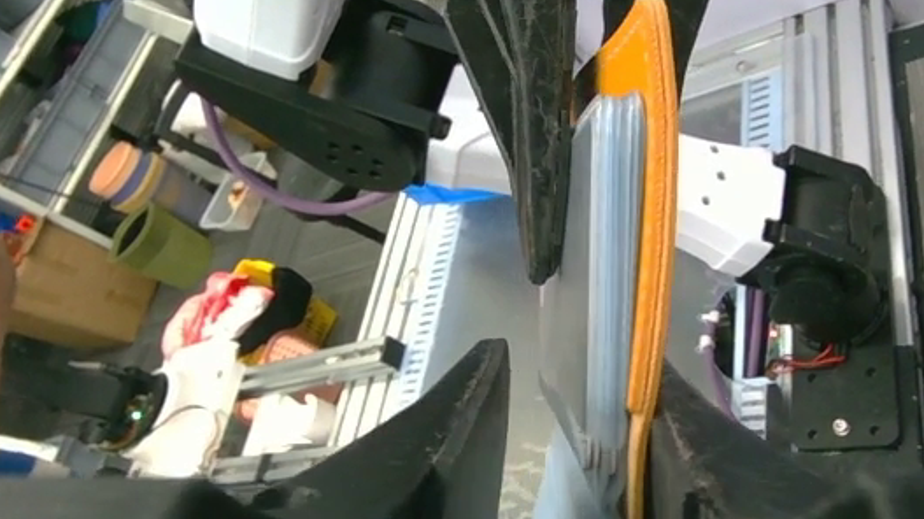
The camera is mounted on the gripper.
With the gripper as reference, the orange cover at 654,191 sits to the right.
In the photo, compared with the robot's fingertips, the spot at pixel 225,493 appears lower.
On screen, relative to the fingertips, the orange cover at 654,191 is higher.
